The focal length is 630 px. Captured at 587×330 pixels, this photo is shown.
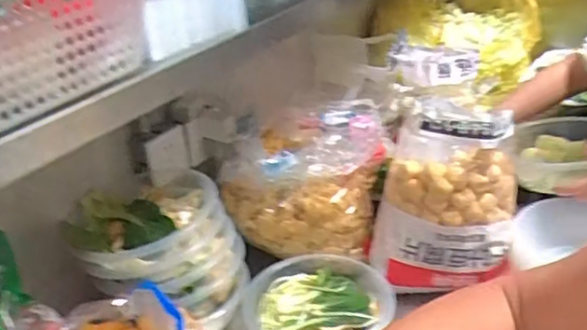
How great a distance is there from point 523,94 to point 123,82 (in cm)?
93.2

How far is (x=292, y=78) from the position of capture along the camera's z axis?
54.80 inches

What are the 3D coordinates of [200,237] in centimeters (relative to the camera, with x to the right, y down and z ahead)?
(-13.7, 10.7, 92.7)

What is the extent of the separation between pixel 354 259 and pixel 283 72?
485 millimetres

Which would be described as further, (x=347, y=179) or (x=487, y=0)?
(x=487, y=0)

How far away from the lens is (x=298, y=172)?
1.03m

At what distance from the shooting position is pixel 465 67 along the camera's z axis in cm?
139.2

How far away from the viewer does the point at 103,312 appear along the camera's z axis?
82.7 centimetres

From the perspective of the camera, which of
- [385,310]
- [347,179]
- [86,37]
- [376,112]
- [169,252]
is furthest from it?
[376,112]

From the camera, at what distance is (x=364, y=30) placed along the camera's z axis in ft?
4.92

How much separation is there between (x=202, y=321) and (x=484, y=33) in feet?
3.56

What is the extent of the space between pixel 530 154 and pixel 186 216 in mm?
665

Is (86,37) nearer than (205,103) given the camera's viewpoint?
Yes

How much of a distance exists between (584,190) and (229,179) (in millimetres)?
585

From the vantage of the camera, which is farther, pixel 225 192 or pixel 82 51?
pixel 225 192

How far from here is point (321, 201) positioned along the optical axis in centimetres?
104.0

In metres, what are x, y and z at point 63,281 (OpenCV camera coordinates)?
(-0.325, 0.164, 0.885)

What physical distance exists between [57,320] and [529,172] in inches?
30.55

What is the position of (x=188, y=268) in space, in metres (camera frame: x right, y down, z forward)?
(-0.154, 0.153, 0.922)

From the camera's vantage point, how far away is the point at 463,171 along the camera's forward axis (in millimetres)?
948

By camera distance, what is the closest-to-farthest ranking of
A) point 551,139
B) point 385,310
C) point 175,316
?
1. point 175,316
2. point 385,310
3. point 551,139

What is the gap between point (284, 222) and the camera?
3.467 feet

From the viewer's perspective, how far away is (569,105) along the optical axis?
1.35 meters
